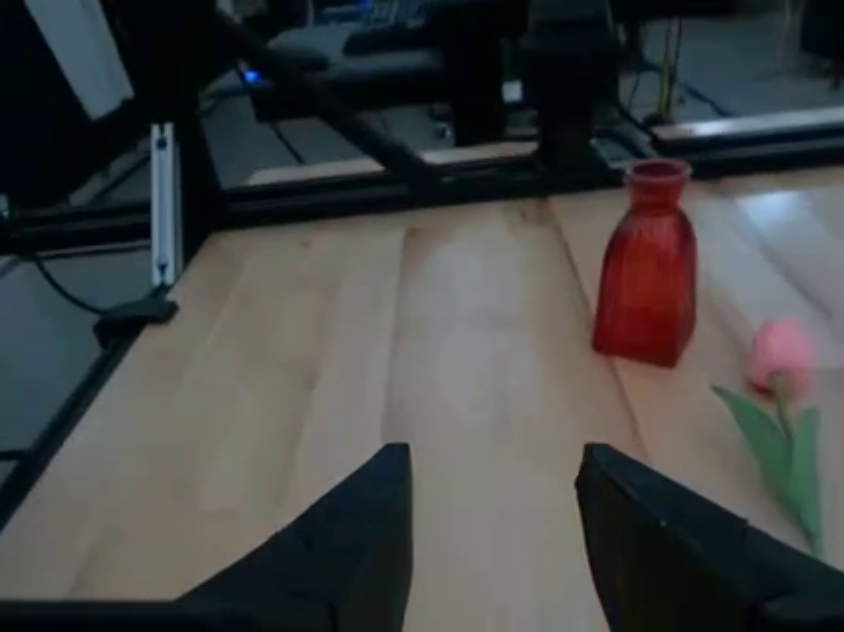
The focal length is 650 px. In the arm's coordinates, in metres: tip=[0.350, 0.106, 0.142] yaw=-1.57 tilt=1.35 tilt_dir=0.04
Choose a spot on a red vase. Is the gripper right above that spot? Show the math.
Red vase: pixel (644, 317)
Spot straight below the gripper: below the picture
Offset right in the picture ≈ 0.089 m
Offset up in the picture ≈ 0.244 m
Picture right, in the arm's axes = (cos(yaw), sin(yaw)) = (cos(-1.57), sin(-1.57)) = (0.001, -1.000)
Picture up, in the arm's axes = (-sin(yaw), cos(yaw)) = (1.000, 0.001)
Move = offset right · picture right + offset up · picture up = 0.089 · (0.001, -1.000) + 0.244 · (1.000, 0.001) = (0.244, -0.089) m
Target = tip + move = (0.350, 0.106) + (0.244, -0.089) = (0.594, 0.017) m
Length of the move = √(0.244² + (-0.089)²) = 0.260 m
Lined up (within 0.02 m)? 0.260 ≥ 0.02, so no
